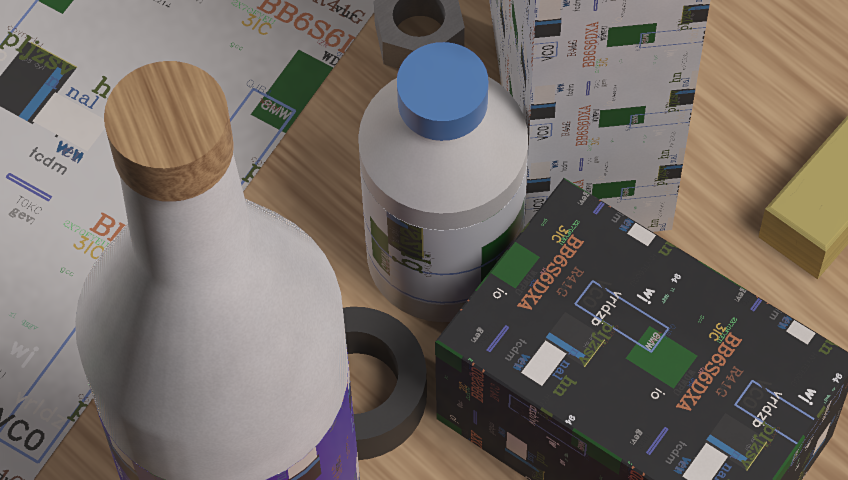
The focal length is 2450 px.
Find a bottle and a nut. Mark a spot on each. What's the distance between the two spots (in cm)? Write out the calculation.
Bottle: at (440, 180), depth ≈ 81.6 cm
Nut: at (406, 9), depth ≈ 95.3 cm
Difference across the image ≈ 7.1 cm
Depth difference = 95.3 − 81.6 = 13.7 cm
Straight-line distance = √(difference across the image² + depth difference²) = √(7.1² + 13.7²) = 15.4 cm
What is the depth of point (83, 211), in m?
0.922
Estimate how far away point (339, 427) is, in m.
0.730
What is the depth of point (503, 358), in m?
0.817
